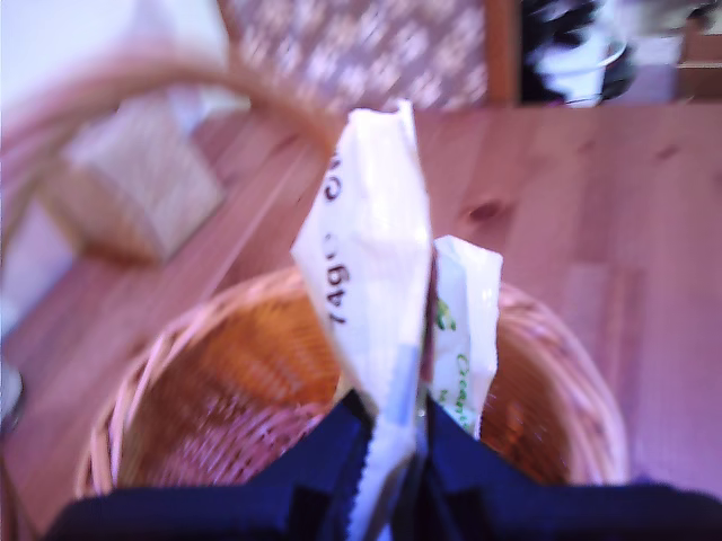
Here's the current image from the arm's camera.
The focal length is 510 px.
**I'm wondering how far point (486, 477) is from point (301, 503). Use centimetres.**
3.4 centimeters

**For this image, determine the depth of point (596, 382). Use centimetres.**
18.4 centimeters

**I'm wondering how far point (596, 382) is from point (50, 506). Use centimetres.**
34.8 centimeters

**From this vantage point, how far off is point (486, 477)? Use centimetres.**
8.1 centimeters

